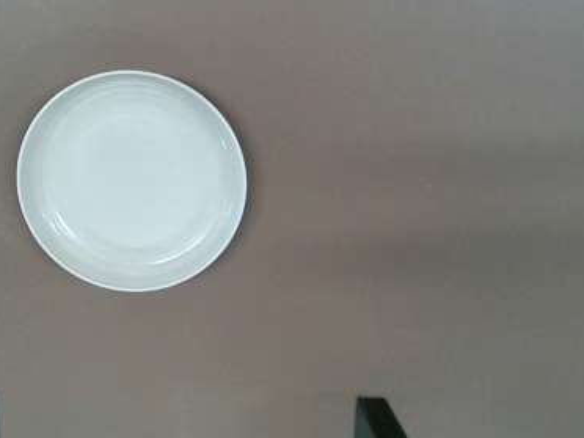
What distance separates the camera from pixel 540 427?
0.665 meters

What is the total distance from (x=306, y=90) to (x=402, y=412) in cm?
34.2

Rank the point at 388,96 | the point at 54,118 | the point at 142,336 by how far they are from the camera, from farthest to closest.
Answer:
the point at 142,336 → the point at 388,96 → the point at 54,118

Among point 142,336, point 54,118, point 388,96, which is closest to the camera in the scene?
point 54,118

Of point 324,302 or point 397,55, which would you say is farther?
point 324,302

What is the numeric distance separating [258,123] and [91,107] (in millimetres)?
146

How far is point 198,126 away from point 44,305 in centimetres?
23.1

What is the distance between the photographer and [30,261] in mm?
550

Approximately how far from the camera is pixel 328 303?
1.955ft

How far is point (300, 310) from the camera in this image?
59.5 centimetres

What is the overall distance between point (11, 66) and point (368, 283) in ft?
1.245

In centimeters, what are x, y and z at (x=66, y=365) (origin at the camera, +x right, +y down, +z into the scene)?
(-22.3, 14.5, 58.7)

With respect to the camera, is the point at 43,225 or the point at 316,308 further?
the point at 316,308

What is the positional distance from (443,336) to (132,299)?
305 mm

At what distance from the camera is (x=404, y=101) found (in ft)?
1.783

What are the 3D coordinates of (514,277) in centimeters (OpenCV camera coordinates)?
(21.0, 5.5, 60.9)

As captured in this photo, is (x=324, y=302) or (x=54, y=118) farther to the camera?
(x=324, y=302)

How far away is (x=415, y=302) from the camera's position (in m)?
0.605

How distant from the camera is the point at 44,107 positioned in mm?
486

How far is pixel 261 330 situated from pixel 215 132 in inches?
7.94

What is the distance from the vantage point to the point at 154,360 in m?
0.596

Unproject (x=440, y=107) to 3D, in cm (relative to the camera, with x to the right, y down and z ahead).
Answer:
(13.0, -9.9, 54.9)

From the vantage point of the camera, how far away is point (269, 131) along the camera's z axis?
21.18 inches
